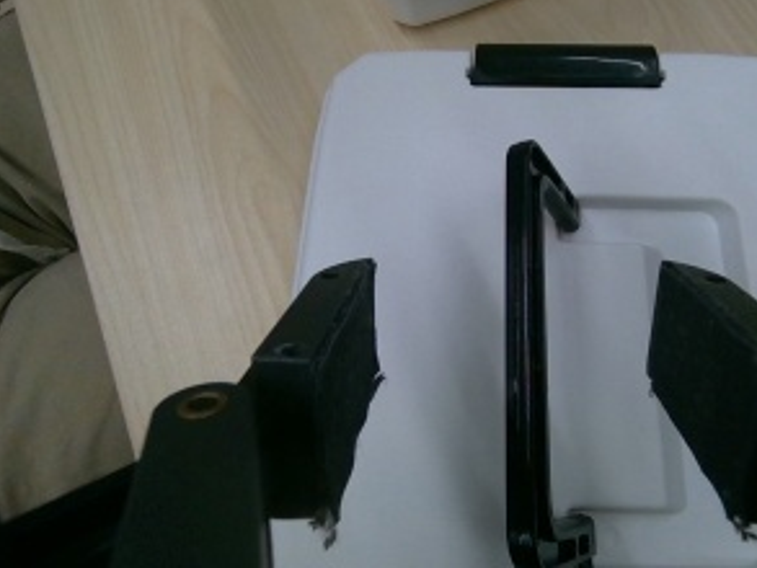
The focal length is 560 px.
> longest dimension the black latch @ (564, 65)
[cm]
7.2 cm
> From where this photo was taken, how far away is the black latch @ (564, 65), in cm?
21.4 cm
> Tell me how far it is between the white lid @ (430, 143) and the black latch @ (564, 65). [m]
0.060 m
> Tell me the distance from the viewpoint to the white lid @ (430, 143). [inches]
8.1 in
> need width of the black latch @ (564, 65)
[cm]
1.7 cm
